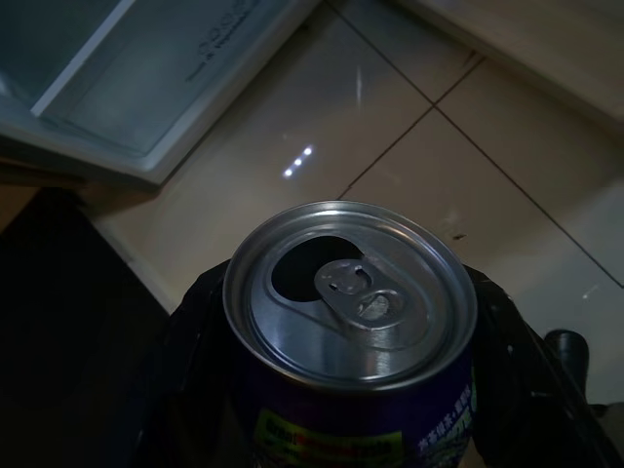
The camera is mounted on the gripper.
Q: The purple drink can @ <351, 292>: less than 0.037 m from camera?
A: no
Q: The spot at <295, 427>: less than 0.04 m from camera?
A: no
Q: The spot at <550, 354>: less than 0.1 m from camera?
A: yes
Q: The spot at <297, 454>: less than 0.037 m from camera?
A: no
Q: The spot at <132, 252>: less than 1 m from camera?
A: yes
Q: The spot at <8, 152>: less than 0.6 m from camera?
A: yes
